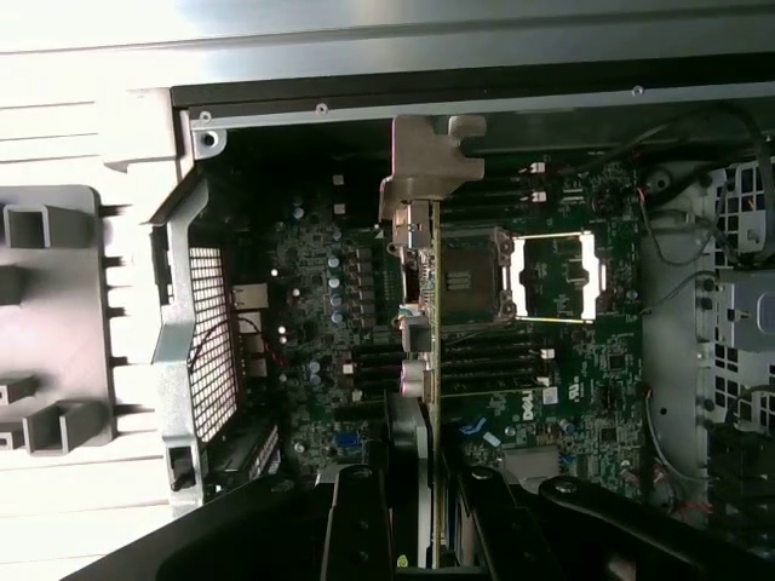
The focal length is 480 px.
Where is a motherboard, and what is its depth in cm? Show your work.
Location: (534, 293)
Edge pixels: (261, 333), (640, 323)
Size in the image = √((640 − 261)² + (333 − 323)²) = 379 px
Actual size ≈ 29.0 cm
Distance from the camera = focal length × actual size / size in the image = 480 × 29.0 / 379 = 36.7 cm
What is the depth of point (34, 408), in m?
0.376
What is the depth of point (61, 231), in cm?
33.8
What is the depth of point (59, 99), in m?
0.362
